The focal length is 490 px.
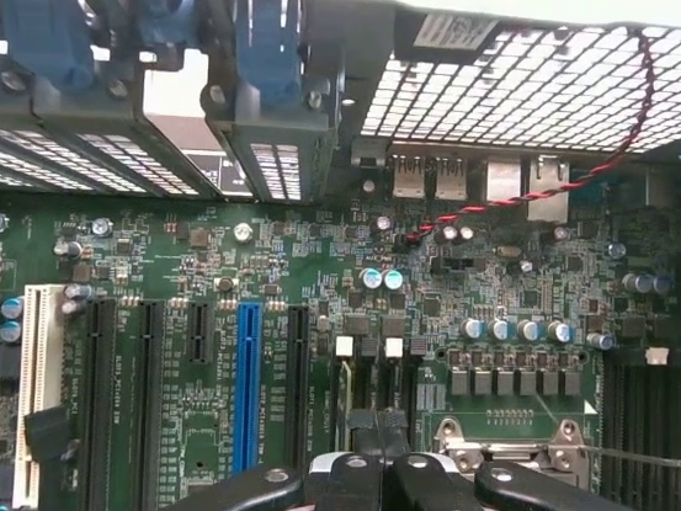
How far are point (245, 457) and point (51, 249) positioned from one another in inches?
4.69

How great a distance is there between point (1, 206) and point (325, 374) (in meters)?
0.15

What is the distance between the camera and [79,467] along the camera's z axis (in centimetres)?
19.7

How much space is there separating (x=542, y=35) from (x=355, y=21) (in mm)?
39

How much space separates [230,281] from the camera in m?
0.21

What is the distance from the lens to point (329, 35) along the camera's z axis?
0.10 metres

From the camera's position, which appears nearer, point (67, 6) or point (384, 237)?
point (67, 6)

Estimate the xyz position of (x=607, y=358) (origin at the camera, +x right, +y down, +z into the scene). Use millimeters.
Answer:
(122, 47, 216)

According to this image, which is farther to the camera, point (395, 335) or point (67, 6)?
point (395, 335)

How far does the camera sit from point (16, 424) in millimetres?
202

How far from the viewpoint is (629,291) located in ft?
0.72

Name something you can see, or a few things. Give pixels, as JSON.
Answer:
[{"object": "red-black wire", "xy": [541, 196]}]

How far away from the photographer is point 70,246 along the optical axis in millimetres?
198

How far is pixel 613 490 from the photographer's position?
0.21 m

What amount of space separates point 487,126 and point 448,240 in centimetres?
5.8

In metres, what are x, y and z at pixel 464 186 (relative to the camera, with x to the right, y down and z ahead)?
(0.053, -0.029, 0.204)

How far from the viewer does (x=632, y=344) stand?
218mm

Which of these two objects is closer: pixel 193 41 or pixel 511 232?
pixel 193 41
